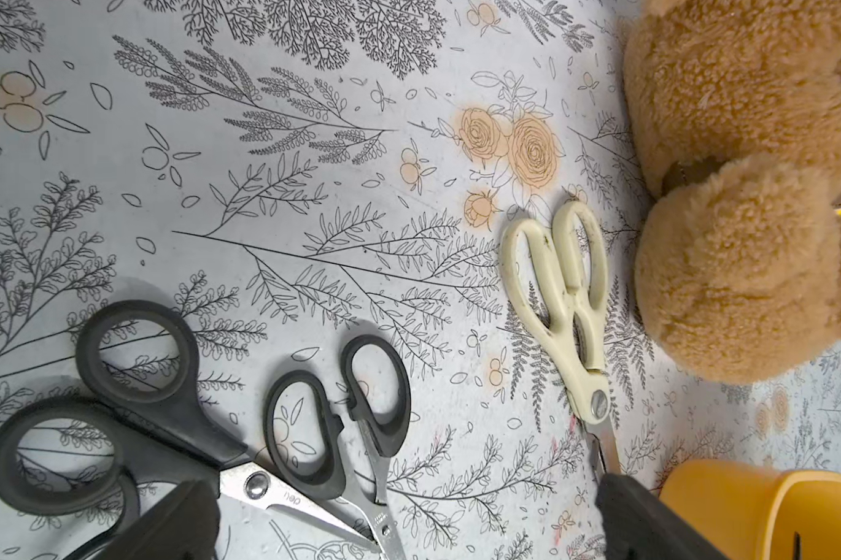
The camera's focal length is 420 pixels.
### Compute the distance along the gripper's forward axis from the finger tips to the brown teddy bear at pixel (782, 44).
Approximately 17.6 centimeters.

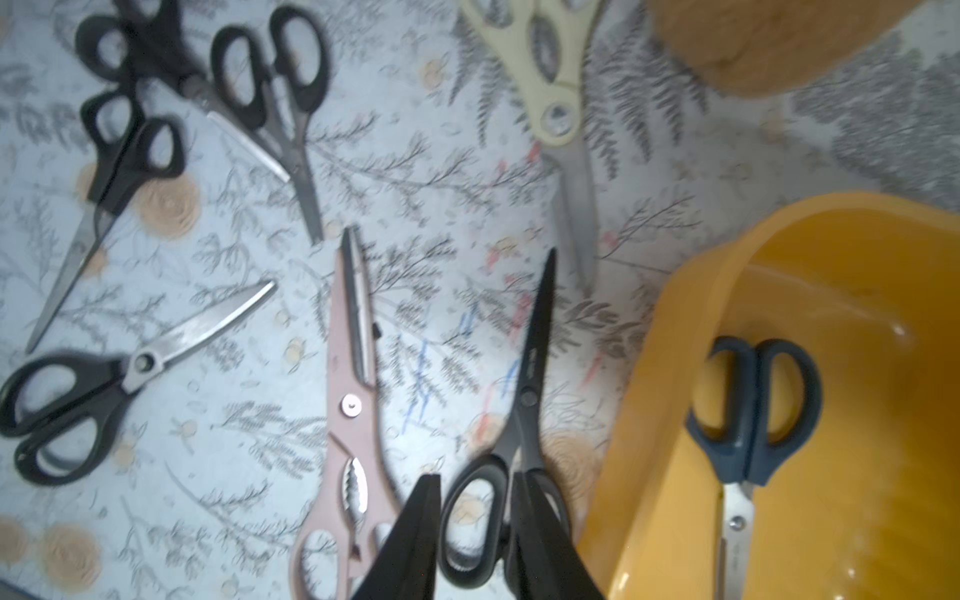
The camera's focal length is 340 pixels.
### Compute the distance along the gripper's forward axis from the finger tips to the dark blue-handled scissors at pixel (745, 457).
Approximately 5.6 centimeters.

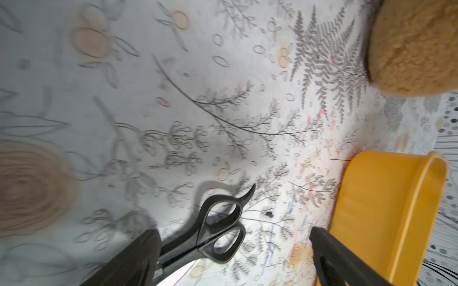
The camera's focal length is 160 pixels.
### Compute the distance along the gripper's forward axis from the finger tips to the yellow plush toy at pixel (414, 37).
Approximately 9.4 centimeters.

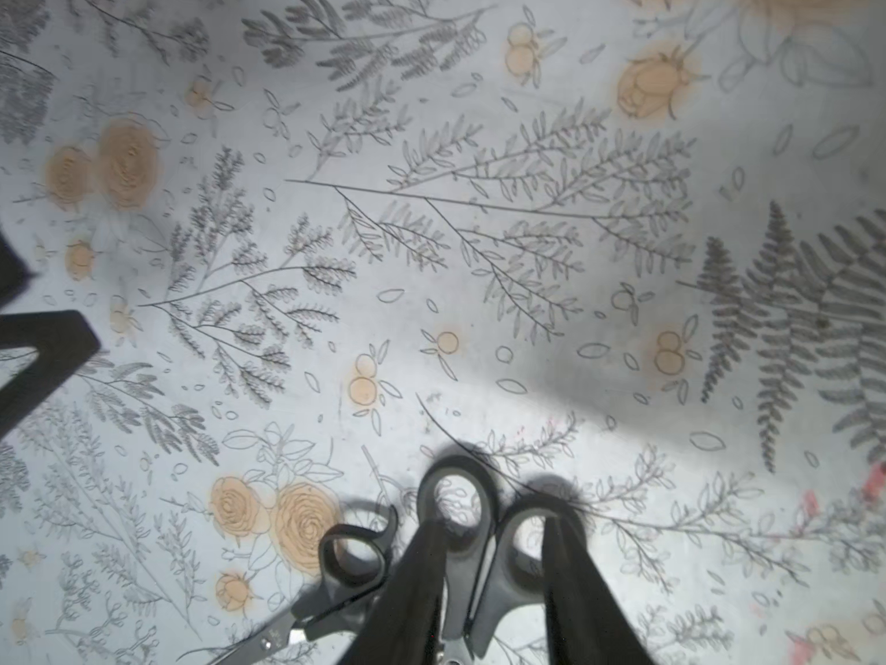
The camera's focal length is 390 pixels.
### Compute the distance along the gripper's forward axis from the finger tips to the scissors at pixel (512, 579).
Approximately 2.8 centimeters.

